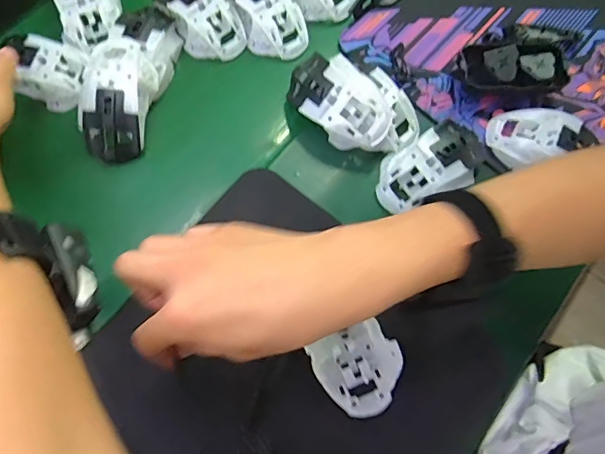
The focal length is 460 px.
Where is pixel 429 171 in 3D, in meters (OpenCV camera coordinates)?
(0.118, -0.052, 0.429)

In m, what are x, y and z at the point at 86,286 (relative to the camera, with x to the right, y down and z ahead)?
(-0.142, 0.039, 0.294)

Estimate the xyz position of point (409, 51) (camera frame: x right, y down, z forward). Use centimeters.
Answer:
(11.5, -18.9, 49.6)

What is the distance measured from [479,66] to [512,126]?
7.1 centimetres

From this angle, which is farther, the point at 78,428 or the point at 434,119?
the point at 434,119

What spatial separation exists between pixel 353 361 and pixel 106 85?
1.091 feet

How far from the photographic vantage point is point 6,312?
21.4cm

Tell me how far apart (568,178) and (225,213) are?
278mm

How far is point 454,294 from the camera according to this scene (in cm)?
29.9

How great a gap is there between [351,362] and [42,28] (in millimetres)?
458

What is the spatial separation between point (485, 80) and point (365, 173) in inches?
6.49

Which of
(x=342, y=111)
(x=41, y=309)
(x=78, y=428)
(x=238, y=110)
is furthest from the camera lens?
(x=238, y=110)

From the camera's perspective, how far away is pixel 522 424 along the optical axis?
495 millimetres

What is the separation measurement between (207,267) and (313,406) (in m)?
0.226

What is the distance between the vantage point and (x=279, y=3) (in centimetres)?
48.2

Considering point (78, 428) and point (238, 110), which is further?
point (238, 110)

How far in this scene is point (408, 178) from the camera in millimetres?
438

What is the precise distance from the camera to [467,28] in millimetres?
516

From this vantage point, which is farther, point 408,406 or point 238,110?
point 238,110

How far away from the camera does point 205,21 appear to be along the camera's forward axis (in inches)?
18.49

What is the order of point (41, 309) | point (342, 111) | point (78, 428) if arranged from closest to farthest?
1. point (78, 428)
2. point (41, 309)
3. point (342, 111)

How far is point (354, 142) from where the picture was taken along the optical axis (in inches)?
17.15

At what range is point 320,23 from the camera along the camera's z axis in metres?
0.518
